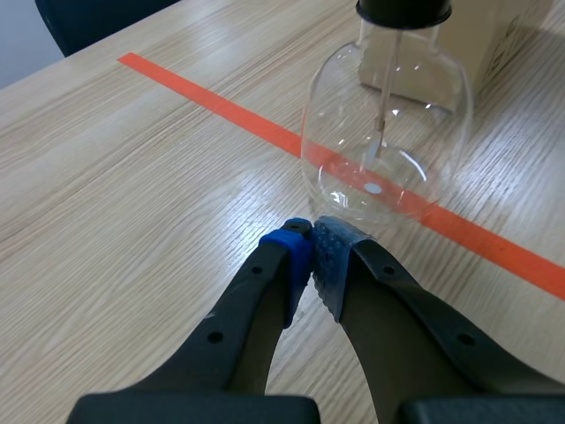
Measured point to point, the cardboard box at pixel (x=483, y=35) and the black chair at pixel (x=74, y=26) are 459 mm apart.
